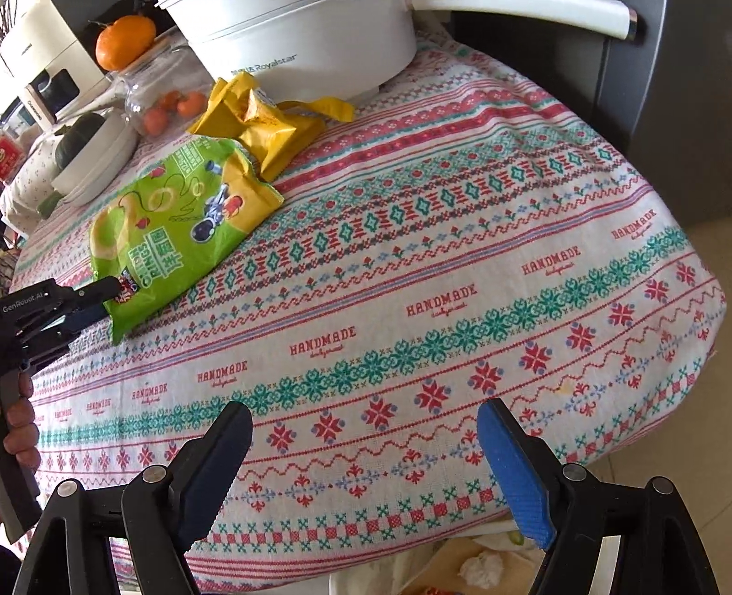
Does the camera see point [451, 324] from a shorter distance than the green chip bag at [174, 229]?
yes
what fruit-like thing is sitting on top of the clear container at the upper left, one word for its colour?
Orange
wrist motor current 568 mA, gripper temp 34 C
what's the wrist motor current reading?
The wrist motor current is 568 mA.
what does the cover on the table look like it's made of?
woven fabric, maybe cotton
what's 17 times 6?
17 times 6 is 102.
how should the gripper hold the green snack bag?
gently, by an edge
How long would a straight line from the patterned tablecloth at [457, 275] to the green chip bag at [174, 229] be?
22.1 cm
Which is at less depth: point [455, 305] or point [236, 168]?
point [455, 305]
